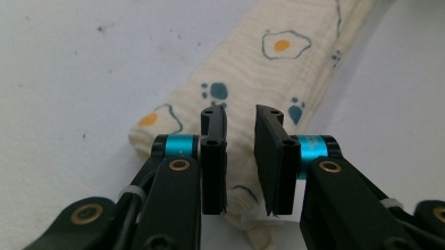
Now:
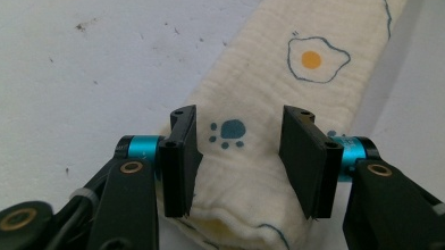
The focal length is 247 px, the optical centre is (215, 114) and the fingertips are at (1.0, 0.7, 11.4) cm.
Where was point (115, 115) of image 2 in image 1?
[125, 97]
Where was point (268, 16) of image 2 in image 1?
[248, 22]
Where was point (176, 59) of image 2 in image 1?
[178, 58]
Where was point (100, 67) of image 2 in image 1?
[115, 60]
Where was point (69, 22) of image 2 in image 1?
[92, 24]
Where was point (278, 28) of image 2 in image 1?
[255, 29]
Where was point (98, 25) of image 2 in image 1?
[115, 28]
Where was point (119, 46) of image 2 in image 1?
[132, 45]
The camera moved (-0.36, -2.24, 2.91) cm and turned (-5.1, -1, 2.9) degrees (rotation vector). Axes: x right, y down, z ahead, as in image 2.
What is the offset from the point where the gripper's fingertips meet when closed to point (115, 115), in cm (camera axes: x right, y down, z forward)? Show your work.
Same point in image 1: (125, 97)
Lens distortion: small
Without the rotation = (125, 97) rotated by (5.1, 1, -2.9) degrees = (128, 79)
Shift in y = 79 - 115 = -36 px
Pixels from centre = 79 - 114 = -35 px
Depth = (focal length * move down - pixels from centre * move ahead) / shift = (247 * (-2.24) - (-35) * 2.91) / (-36) = (-553.28 - (-101.85)) / (-36) = -451.43 / (-36) = 12.5 cm
Right of the camera = (x - centre x) * depth / focal length = (115 - 215) * 12.5 / 247 = -5.1 cm
Down from the camera = (y - centre y) * depth / focal length = (115 - 114) * 12.5 / 247 = 0.1 cm
Offset = (right, down, depth) - fingertips = (-5.1, 0.1, 12.5) - (1.0, 0.7, 11.4) = (-6.1, -0.6, 1.1) cm
Between the fingers? no
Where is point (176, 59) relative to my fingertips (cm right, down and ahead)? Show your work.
Same point in image 1: (178, 58)
Lens distortion: small
Without the rotation = (178, 58) rotated by (5.1, 1, -2.9) degrees = (178, 36)
Shift in y = 36 - 59 = -23 px
Pixels from centre = 36 - 114 = -78 px
Depth = (focal length * move down - pixels from centre * move ahead) / shift = (247 * (-2.24) - (-78) * 2.91) / (-23) = (-553.28 - (-226.98)) / (-23) = -326.3 / (-23) = 14.2 cm
Right of the camera = (x - centre x) * depth / focal length = (176 - 215) * 14.2 / 247 = -2.2 cm
Down from the camera = (y - centre y) * depth / focal length = (59 - 114) * 14.2 / 247 = -3.2 cm
Offset = (right, down, depth) - fingertips = (-2.2, -3.2, 14.2) - (1.0, 0.7, 11.4) = (-3.2, -3.9, 2.8) cm
Between the fingers? no
